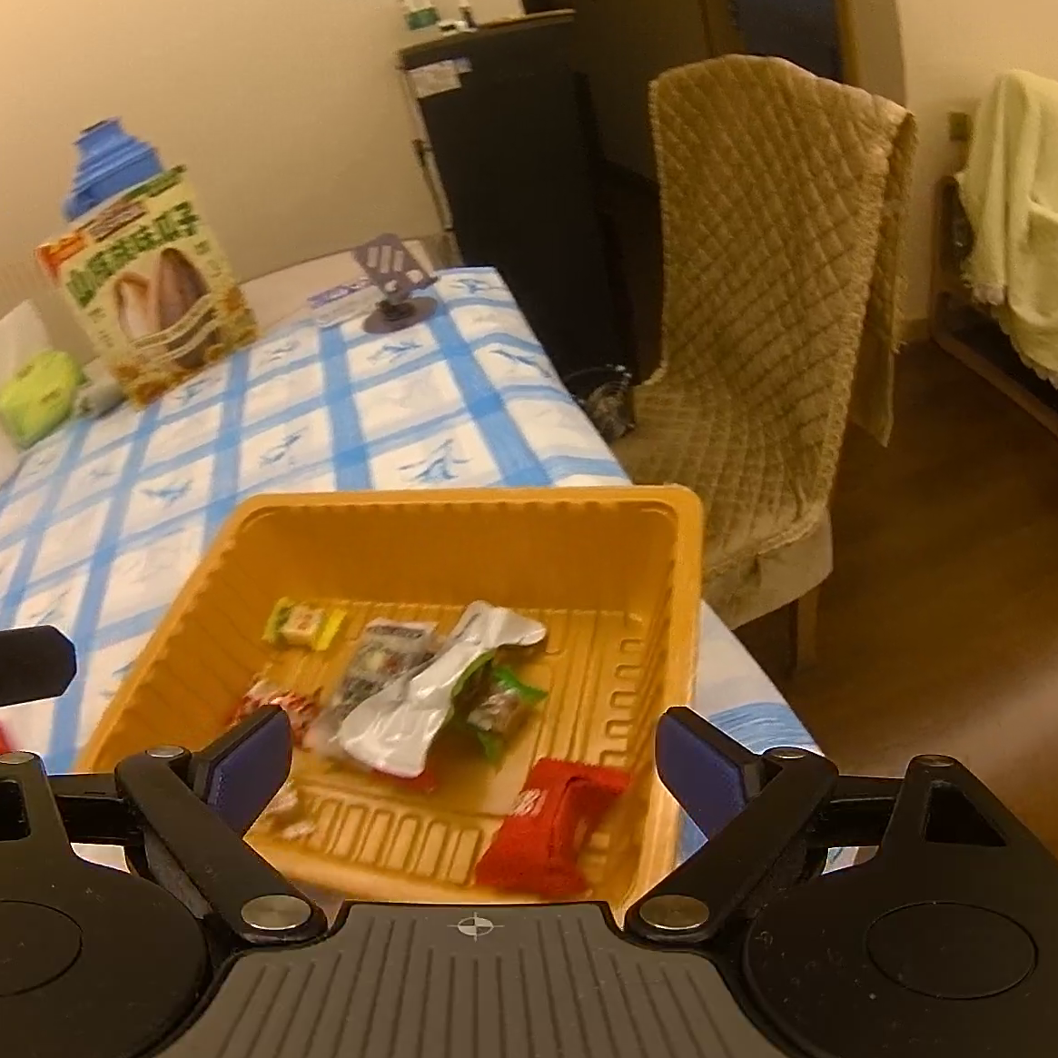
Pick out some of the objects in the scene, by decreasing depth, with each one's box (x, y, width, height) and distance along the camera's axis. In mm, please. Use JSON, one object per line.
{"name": "black cabinet", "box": [400, 12, 227, 369], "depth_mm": 950}
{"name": "beige quilted chair", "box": [615, 56, 301, 609], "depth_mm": 648}
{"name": "yellow candy packet", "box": [262, 598, 84, 53], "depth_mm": 398}
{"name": "yellow plastic tray", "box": [80, 487, 622, 425], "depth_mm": 350}
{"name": "green candy packet", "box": [455, 663, 94, 102], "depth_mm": 320}
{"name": "red snack packet", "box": [475, 758, 154, 142], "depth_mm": 251}

